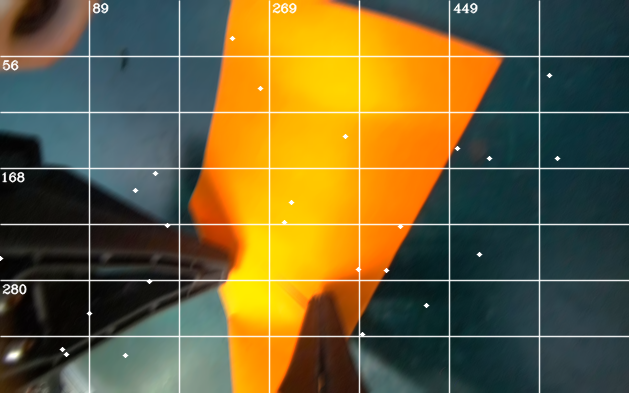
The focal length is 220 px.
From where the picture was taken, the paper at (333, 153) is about 3.3 inches away.
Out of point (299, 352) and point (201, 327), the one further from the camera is point (201, 327).
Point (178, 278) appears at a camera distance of 3.8 inches.
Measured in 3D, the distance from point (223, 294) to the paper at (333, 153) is 3.8 inches.
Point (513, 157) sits 2.6 inches from the camera.
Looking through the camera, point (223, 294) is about 4.7 inches away.
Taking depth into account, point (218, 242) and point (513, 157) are 5.0 inches apart.
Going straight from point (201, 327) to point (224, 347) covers 0.7 inches.
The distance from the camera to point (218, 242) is 4.5 inches.
